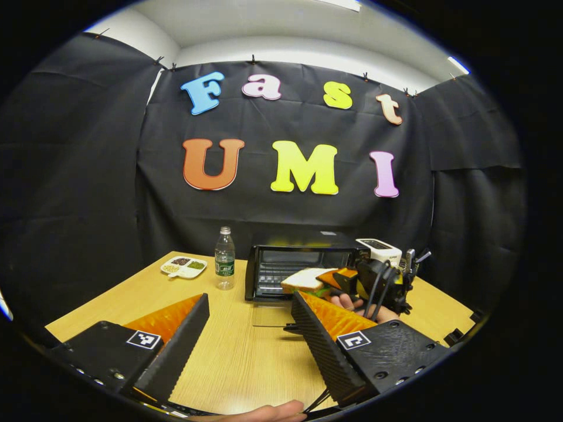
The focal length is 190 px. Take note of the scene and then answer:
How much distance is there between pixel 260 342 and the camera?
11.76 inches

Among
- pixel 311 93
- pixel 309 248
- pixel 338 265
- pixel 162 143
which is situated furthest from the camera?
pixel 311 93

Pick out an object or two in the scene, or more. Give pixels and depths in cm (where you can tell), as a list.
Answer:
- black electric oven [300,261]: 67.8 cm
- water bottle [224,258]
- small divided dish [183,266]: 58.2 cm

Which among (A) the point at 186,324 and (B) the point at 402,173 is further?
(B) the point at 402,173

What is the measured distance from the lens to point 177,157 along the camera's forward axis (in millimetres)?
790

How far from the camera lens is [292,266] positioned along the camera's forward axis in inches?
25.41

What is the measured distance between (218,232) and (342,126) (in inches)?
36.53

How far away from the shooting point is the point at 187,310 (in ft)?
0.320

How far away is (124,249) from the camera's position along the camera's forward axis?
638 millimetres

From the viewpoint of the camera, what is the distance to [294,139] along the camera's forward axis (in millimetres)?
909

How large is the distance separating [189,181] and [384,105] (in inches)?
50.40

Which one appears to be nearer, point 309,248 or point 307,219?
point 309,248

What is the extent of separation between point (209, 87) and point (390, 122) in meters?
1.101

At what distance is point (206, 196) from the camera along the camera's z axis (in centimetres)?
83.9

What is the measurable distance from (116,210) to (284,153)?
34.13 inches

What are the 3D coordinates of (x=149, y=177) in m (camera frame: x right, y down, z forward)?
(-0.639, -0.196, 0.738)

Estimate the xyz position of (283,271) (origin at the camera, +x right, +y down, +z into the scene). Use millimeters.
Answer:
(11, 228, 595)

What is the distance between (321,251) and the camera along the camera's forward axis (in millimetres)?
447
